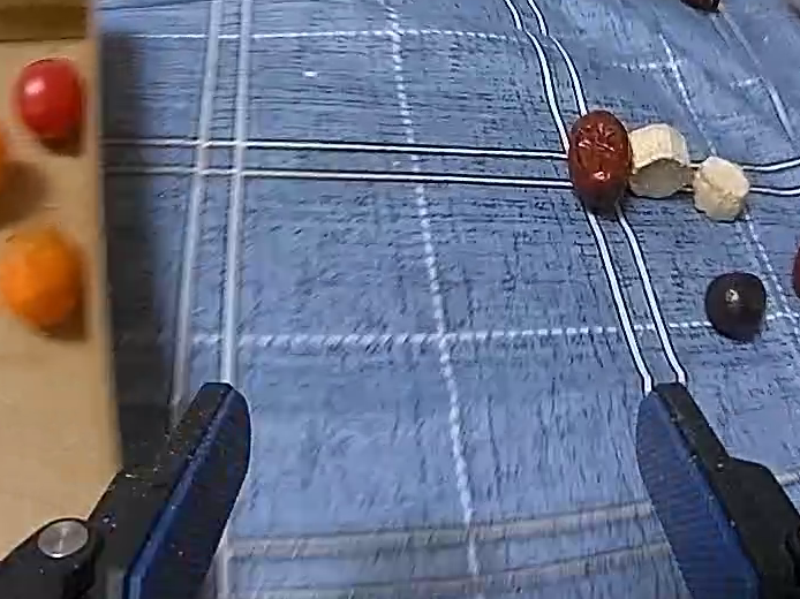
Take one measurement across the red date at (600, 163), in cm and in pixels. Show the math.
Actual size ≈ 4.6 cm
Opposite edges: (594, 109), (607, 215)
Size in pixels = √((607 - 594)² + (215 - 109)²) = 107 px
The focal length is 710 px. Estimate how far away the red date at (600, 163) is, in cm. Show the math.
Distance = focal length × actual size / size in pixels = 710 × 4.6 / 107 = 30.5 cm
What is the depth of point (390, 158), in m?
0.28
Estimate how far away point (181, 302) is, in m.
0.22
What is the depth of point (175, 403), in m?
0.20
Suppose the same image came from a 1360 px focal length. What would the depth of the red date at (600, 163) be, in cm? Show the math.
Distance = focal length × actual size / size in pixels = 1360 × 4.6 / 107 = 58.5 cm
